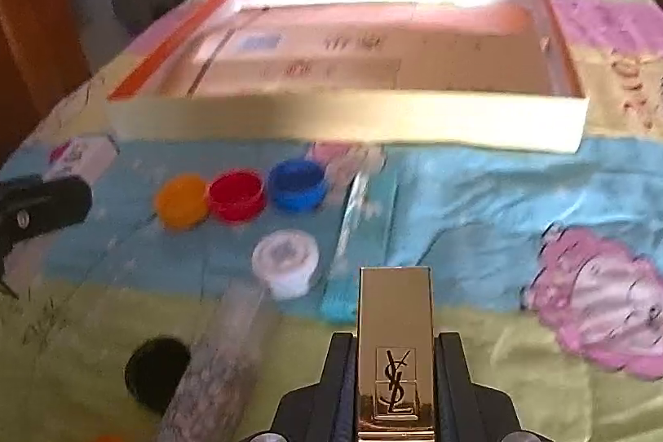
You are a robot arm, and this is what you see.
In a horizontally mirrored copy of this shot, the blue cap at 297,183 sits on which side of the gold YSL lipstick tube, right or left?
right
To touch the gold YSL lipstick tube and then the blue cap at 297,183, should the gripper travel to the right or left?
left
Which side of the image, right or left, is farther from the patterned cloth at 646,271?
left
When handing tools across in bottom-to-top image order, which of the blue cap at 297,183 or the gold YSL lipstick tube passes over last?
the blue cap
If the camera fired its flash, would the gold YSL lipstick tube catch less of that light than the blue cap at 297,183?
no
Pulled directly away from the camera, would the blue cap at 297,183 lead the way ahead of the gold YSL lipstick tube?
yes
